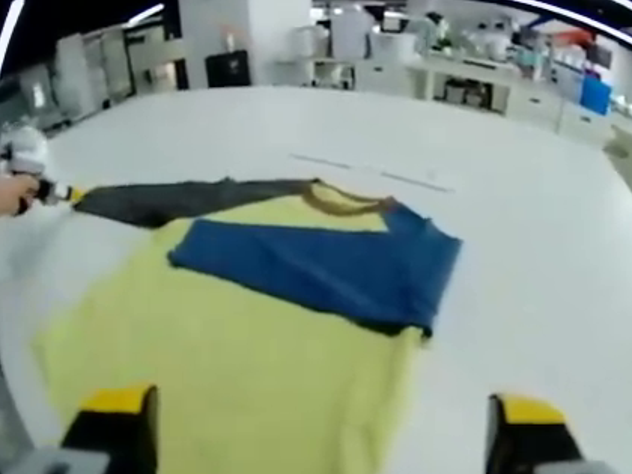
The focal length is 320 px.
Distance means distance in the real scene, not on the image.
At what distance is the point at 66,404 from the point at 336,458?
24.1 cm

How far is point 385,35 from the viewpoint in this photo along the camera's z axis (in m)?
2.006

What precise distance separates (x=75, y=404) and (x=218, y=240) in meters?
0.245

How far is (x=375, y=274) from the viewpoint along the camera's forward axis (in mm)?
308

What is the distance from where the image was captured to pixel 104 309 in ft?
0.935

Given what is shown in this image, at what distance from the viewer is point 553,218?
1.222ft

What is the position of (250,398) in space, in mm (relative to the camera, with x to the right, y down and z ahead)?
(-49, 120, 212)

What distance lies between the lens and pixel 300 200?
43.0cm

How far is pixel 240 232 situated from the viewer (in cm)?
37.5

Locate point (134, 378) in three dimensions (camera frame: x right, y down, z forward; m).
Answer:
(-0.157, 0.121, 0.222)

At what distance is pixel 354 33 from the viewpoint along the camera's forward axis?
2.089 meters

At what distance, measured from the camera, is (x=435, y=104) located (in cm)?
86.2

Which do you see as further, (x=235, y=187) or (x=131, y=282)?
(x=235, y=187)

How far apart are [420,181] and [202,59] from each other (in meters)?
3.122

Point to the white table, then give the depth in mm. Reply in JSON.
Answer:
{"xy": [575, 250], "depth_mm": 314}

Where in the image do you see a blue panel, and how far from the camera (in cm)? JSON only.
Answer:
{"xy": [319, 262], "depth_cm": 32.6}

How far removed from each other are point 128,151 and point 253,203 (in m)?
0.527

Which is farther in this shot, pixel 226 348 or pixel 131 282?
pixel 131 282

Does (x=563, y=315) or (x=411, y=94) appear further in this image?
(x=411, y=94)
